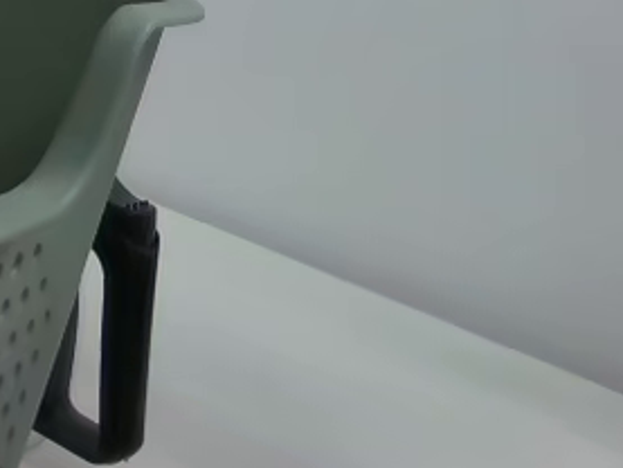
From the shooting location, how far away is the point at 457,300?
838 mm

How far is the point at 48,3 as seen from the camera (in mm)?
346

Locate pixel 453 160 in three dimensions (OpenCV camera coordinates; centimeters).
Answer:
(8.5, -4.4, 82.3)

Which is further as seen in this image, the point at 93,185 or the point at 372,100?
the point at 372,100

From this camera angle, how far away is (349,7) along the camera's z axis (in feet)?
2.688

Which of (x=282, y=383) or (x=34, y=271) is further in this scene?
(x=282, y=383)

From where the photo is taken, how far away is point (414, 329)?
2.551 feet

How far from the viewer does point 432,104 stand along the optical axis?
0.819 m

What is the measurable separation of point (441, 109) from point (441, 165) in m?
0.034

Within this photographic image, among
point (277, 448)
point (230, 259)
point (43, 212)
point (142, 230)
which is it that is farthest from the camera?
point (230, 259)

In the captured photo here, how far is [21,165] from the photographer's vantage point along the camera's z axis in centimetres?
35.5

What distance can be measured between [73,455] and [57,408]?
4.6 cm

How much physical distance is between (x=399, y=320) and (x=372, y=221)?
80 millimetres

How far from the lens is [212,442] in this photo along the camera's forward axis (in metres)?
0.554

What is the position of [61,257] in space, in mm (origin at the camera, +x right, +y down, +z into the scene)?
(-54, 5, 295)

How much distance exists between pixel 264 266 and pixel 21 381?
49.8cm

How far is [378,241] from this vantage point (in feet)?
2.762

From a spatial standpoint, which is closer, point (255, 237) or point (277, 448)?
point (277, 448)

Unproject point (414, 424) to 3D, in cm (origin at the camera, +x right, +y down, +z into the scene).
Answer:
(4.8, 8.8, 64.4)

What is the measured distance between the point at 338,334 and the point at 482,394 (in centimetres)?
8.1

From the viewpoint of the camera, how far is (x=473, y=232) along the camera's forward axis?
2.717 ft

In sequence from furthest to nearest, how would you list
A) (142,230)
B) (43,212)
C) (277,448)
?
(277,448) > (142,230) > (43,212)
